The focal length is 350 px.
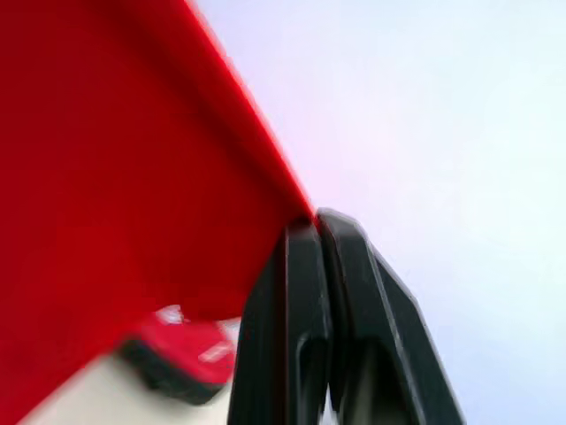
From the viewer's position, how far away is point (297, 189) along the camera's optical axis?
0.078 meters

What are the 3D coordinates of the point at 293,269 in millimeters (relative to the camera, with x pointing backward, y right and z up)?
(-67, 2, -11)

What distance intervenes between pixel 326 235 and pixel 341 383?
3.0 cm

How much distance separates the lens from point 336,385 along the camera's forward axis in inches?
2.53

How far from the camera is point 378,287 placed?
0.064m

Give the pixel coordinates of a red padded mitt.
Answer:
(178,355)

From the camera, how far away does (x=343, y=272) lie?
0.066 meters

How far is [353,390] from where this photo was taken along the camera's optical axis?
0.061 meters

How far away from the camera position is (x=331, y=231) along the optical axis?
76 mm

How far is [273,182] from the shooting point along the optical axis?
81mm

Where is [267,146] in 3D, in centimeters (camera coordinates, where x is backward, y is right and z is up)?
(-7.9, -0.3, 1.4)

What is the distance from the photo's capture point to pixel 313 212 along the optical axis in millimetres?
79
